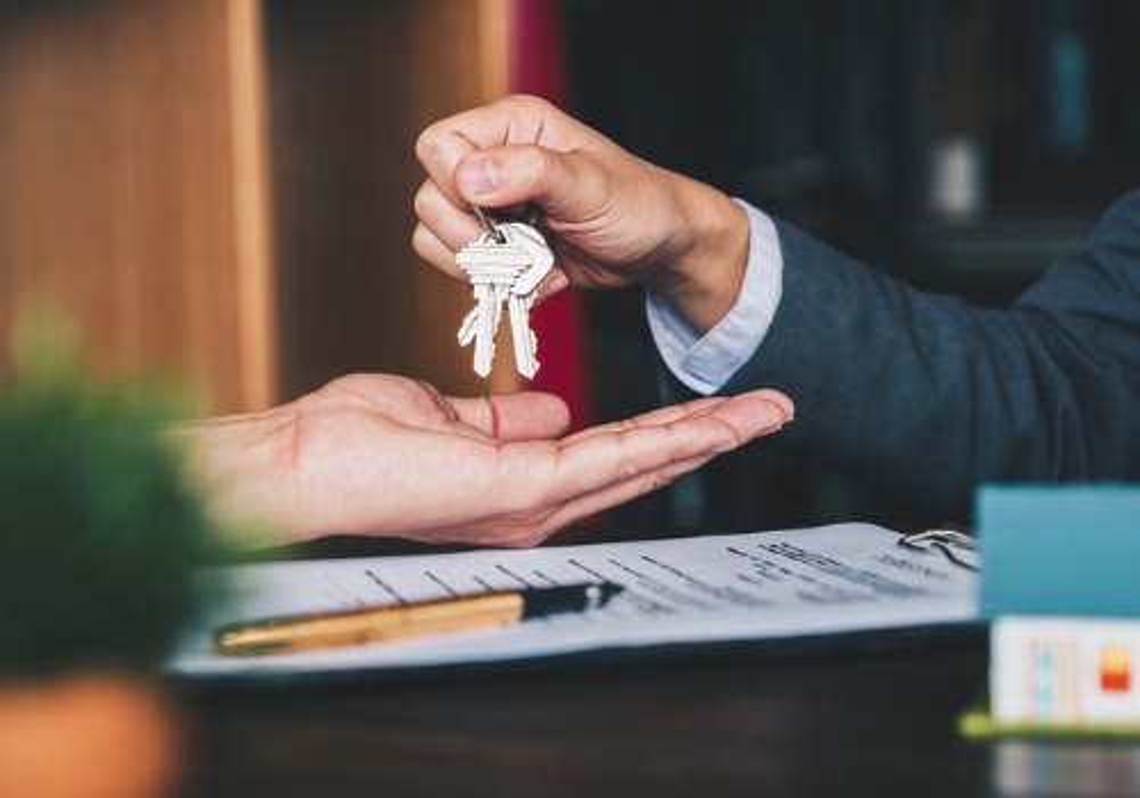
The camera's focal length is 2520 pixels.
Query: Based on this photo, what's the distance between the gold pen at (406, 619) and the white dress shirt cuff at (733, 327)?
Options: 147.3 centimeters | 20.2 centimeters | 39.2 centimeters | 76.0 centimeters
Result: 39.2 centimeters
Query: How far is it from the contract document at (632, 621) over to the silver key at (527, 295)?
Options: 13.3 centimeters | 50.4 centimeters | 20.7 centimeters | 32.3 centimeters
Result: 20.7 centimeters
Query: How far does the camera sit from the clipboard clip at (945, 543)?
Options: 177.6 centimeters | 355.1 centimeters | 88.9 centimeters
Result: 88.9 centimeters
